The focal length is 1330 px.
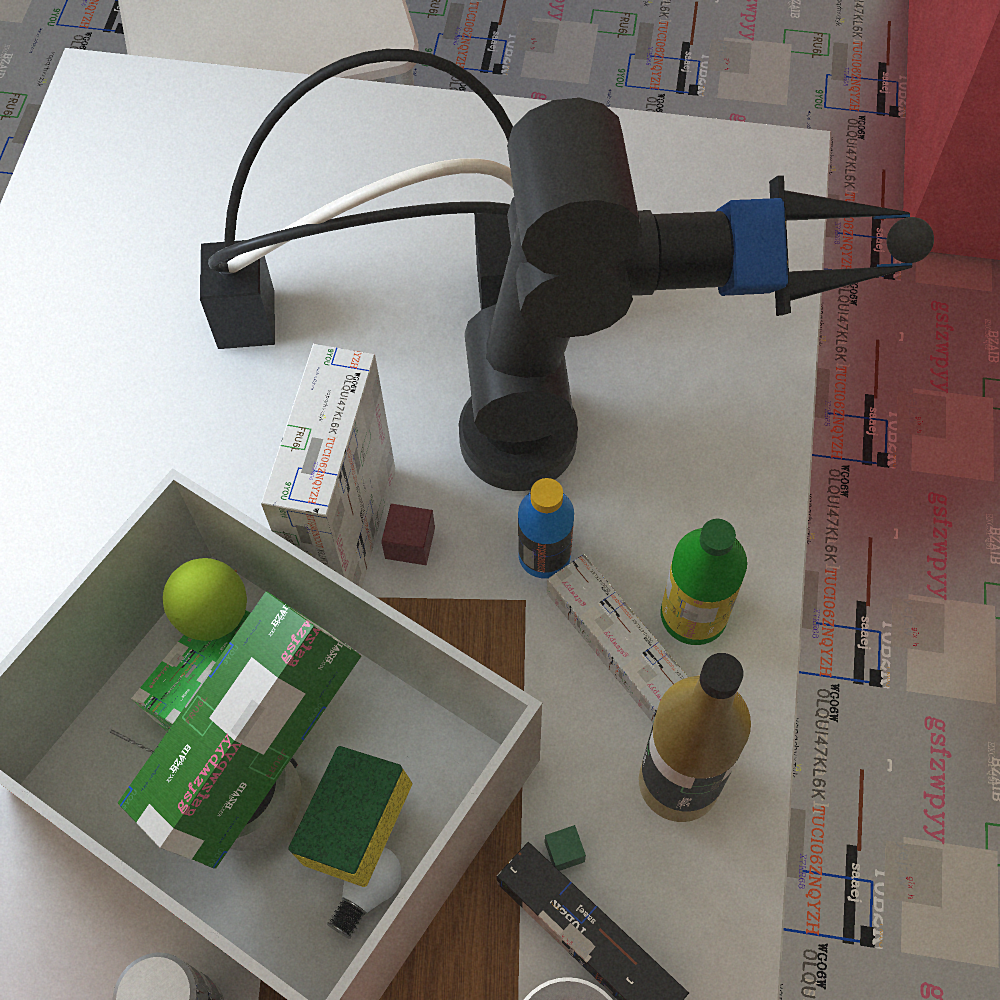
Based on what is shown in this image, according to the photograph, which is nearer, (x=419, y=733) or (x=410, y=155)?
(x=419, y=733)

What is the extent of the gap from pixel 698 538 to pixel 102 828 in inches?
23.89

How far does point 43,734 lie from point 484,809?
42.8cm

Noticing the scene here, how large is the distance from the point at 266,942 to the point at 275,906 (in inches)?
1.24

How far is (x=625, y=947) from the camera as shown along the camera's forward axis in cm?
113.8

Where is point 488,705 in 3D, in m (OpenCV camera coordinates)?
(-0.010, 0.181, 1.171)

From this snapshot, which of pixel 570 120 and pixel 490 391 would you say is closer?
pixel 570 120

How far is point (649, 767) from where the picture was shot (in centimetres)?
115.5

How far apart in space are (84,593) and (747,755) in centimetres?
62.4

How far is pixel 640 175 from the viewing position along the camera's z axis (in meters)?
1.569

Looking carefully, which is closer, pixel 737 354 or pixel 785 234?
pixel 785 234

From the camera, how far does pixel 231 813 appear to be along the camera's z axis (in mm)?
1091

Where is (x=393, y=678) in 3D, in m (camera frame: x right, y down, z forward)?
(-0.103, 0.173, 1.287)

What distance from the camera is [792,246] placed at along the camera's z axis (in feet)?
4.981

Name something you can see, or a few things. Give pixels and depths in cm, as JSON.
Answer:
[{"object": "bottle", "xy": [545, 529], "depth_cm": 124.5}, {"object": "box", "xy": [333, 463], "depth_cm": 115.0}]

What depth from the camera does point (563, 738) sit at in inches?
49.61

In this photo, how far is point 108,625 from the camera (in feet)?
4.050

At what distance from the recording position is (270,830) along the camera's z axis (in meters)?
1.148
